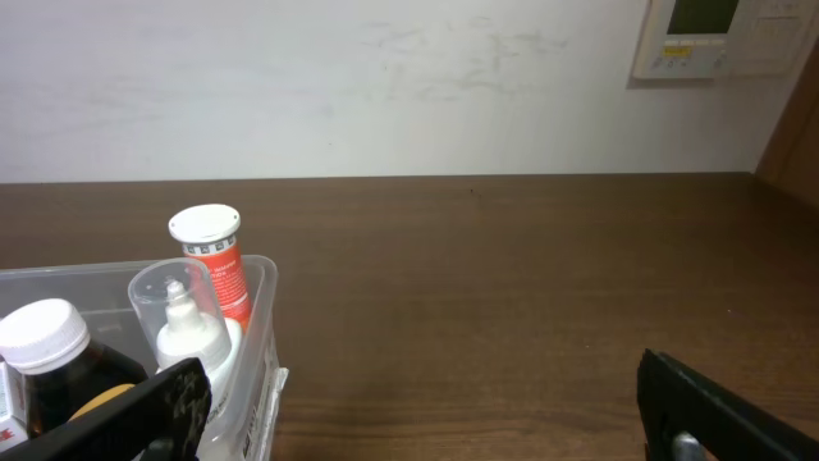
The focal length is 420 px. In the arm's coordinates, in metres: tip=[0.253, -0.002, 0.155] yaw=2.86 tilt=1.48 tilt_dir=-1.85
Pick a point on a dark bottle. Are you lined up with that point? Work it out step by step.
Dark bottle: pixel (72, 369)
Going straight down, the gripper lands: below the image
Error right in the image ≈ -0.161 m
Error up in the image ≈ 0.071 m
Image right, in the arm's axes = (cos(yaw), sin(yaw)) = (cos(2.86), sin(2.86)) = (-0.961, 0.278)
Image up, in the arm's axes = (-sin(yaw), cos(yaw)) = (-0.278, -0.961)
Move = error right · image right + error up · image up = -0.161 · (-0.961, 0.278) + 0.071 · (-0.278, -0.961) = (0.135, -0.113) m
New position = tip + move = (0.253, -0.002) + (0.135, -0.113) = (0.388, -0.115) m
Length of the move = √(0.135² + (-0.113)²) = 0.176 m
Lined up (within 0.02 m)? 0.176 ≥ 0.02, so no
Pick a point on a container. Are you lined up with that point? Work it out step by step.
Container: pixel (237, 439)
Going straight down, the gripper lands: below the image
Error right in the image ≈ -0.074 m
Error up in the image ≈ 0.045 m
Image right, in the arm's axes = (cos(yaw), sin(yaw)) = (cos(2.86), sin(2.86)) = (-0.961, 0.278)
Image up, in the arm's axes = (-sin(yaw), cos(yaw)) = (-0.278, -0.961)
Move = error right · image right + error up · image up = -0.074 · (-0.961, 0.278) + 0.045 · (-0.278, -0.961) = (0.059, -0.064) m
New position = tip + move = (0.253, -0.002) + (0.059, -0.064) = (0.312, -0.066) m
Length of the move = √(0.059² + (-0.064)²) = 0.087 m
Lined up (within 0.02 m)? 0.087 ≥ 0.02, so no
